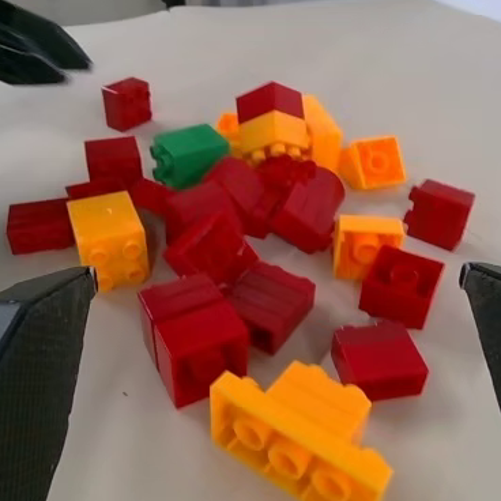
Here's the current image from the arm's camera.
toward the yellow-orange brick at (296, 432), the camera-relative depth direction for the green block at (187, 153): closer
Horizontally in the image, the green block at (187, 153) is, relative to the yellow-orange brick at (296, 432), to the left.
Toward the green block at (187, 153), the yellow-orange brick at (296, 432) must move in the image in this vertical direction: up.
